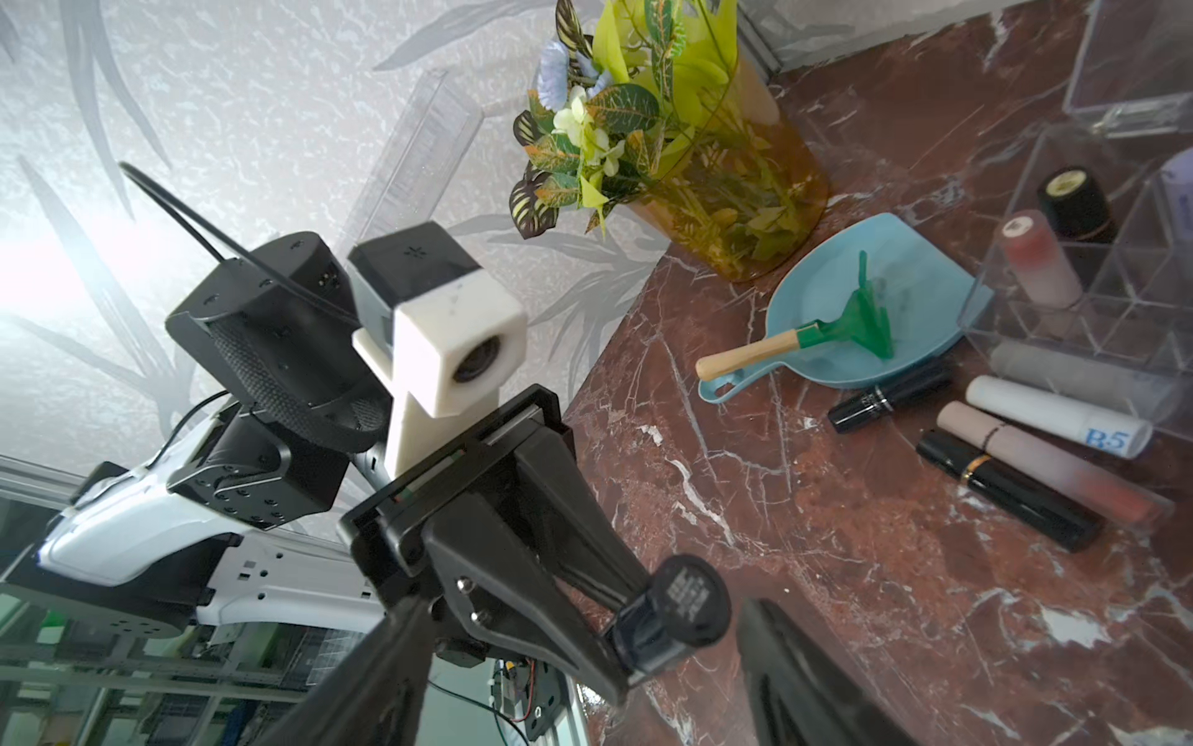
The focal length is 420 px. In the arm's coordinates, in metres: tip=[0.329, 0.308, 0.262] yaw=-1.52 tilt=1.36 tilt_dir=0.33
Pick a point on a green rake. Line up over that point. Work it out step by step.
Green rake: at (858, 316)
Spot straight below the gripper: (657, 634)
Error right in the image ≈ 0.049 m
Error up in the image ≈ 0.239 m
Image right, in the arm's axes = (cos(yaw), sin(yaw)) = (cos(-1.52), sin(-1.52)) = (0.051, -0.999)
Image up, in the arm's axes = (-sin(yaw), cos(yaw)) = (0.999, 0.051)
Move = error right · image right + error up · image up = 0.049 · (0.051, -0.999) + 0.239 · (0.999, 0.051) = (0.241, -0.037) m
Goal = tip + move = (0.329, 0.308) + (0.241, -0.037) = (0.570, 0.271) m
Distance to move = √(0.241² + (-0.037)²) = 0.244 m
Already lined up (within 0.02 m)? 0.244 ≥ 0.02, so no
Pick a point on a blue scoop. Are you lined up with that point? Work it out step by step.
Blue scoop: at (903, 278)
Spot straight below the gripper: (657, 634)
Error right in the image ≈ 0.088 m
Error up in the image ≈ 0.253 m
Image right, in the arm's axes = (cos(yaw), sin(yaw)) = (cos(-1.52), sin(-1.52)) = (0.051, -0.999)
Image up, in the arm's axes = (-sin(yaw), cos(yaw)) = (0.999, 0.051)
Move = error right · image right + error up · image up = 0.088 · (0.051, -0.999) + 0.253 · (0.999, 0.051) = (0.257, -0.075) m
Goal = tip + move = (0.329, 0.308) + (0.257, -0.075) = (0.586, 0.233) m
Distance to move = √(0.257² + (-0.075)²) = 0.268 m
Lined up (within 0.02 m)? 0.268 ≥ 0.02, so no
